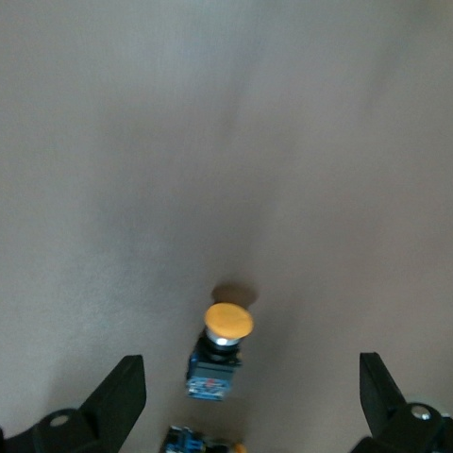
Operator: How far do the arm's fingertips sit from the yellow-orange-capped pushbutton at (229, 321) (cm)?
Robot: 12.6
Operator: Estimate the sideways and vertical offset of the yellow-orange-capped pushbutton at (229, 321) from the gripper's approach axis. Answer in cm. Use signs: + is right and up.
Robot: (-2.5, -2.7)
